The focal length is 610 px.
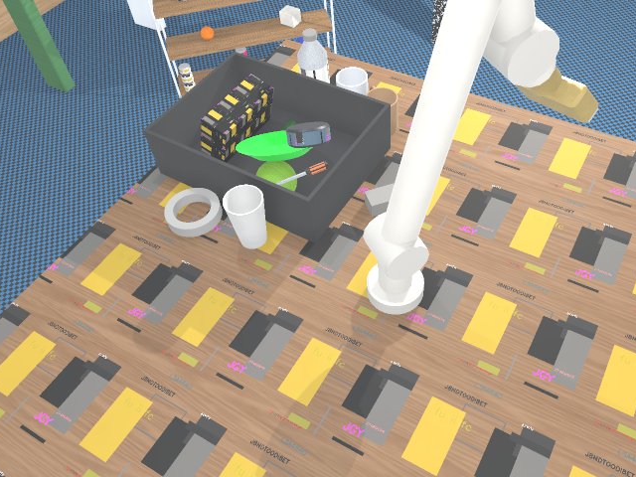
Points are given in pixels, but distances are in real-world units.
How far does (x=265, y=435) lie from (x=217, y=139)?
0.61 m

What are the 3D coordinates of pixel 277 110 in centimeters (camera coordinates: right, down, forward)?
(-9.3, -29.7, 142.7)

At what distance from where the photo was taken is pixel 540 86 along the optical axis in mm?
824

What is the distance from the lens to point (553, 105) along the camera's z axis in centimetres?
87.5

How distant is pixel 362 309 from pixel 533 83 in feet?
1.56

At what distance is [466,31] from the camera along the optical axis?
692 mm

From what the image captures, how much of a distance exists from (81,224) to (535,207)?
1906 mm

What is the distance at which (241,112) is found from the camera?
127.4cm

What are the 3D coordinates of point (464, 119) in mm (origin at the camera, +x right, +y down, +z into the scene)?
(328, -266, 1356)

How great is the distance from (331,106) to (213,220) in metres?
0.36

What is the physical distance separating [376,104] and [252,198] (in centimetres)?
32.4

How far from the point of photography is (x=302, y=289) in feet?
3.65

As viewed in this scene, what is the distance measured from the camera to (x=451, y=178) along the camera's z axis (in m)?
1.25

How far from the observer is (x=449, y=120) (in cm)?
77.9

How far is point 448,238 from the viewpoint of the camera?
1154 millimetres

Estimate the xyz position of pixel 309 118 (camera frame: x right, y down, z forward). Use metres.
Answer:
(-0.019, -0.273, 1.394)

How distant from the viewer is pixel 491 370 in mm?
978

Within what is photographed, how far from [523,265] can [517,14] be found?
52.5 centimetres
